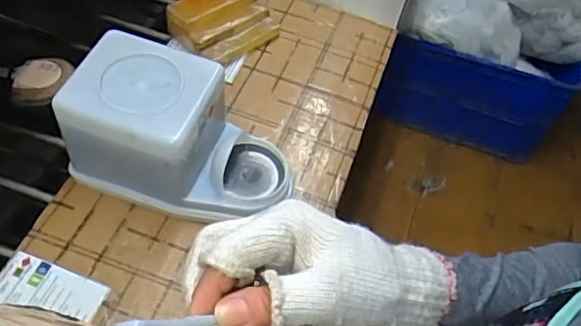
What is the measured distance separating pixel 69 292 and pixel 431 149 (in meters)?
1.336

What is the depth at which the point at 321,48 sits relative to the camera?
0.642 meters

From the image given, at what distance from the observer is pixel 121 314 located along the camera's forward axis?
43.5 centimetres

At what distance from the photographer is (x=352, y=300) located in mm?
276

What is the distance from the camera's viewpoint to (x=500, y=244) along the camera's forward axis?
1557 millimetres

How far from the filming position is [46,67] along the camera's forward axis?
56.7 centimetres

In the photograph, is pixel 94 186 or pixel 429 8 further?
pixel 429 8

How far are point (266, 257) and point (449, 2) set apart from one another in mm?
1228

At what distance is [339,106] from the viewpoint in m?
0.595

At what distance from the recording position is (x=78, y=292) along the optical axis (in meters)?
0.443

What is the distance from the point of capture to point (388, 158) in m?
1.595

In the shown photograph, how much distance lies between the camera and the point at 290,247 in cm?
28.8

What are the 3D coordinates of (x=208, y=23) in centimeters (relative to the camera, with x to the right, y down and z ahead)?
(-8.9, -15.1, 60.5)

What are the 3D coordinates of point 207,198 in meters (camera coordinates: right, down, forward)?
(-0.071, 0.030, 0.473)

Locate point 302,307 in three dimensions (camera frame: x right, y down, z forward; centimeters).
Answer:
(0.6, 6.9, 26.6)

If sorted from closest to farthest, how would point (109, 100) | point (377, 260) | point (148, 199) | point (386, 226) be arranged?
point (377, 260), point (109, 100), point (148, 199), point (386, 226)

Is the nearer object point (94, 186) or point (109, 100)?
point (109, 100)

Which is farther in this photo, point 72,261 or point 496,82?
point 496,82

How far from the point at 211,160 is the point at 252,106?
109 mm

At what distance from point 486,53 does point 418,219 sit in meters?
0.471

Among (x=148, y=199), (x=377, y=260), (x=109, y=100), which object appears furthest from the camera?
(x=148, y=199)

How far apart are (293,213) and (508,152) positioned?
4.852ft

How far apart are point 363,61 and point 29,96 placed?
357 mm
